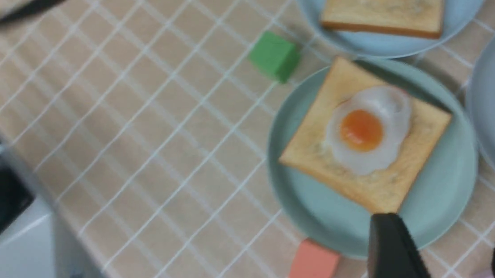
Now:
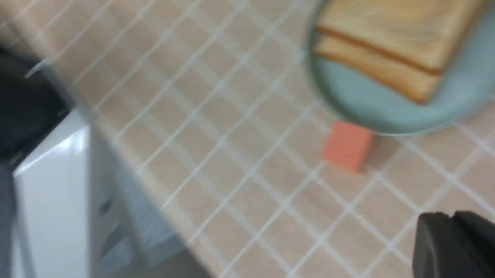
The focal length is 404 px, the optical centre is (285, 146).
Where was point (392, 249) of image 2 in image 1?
out of view
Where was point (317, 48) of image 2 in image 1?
[282, 158]
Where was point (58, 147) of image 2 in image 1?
[21, 240]
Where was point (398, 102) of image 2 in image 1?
[364, 214]
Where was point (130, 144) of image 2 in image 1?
[94, 241]
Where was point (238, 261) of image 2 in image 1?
out of view
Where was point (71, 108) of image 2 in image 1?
[32, 197]
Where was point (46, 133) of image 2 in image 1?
[8, 225]
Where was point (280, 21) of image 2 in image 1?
[246, 117]
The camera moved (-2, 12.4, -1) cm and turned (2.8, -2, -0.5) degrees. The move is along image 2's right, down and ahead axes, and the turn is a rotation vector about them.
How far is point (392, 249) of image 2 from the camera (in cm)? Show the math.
In image 1: out of view, so can't triangulate
Depth by eye ≈ 35.7 cm
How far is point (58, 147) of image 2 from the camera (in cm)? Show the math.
In image 1: (21, 240)
Lens distortion: small
Corrected for the turn = (21, 240) rotated by (-2.8, 2, 0.5) degrees = (37, 257)
Disparity in y = 257 - 147 = 110 px
Pixels from centre = 257 - 146 = 111 px
Depth = (focal length · move down - pixels from centre · move ahead) / disparity = (404 · 12.4 - 111 · (-1)) / 110 = (5009.6 - (-111)) / 110 = 5120.6 / 110 = 46.6 cm
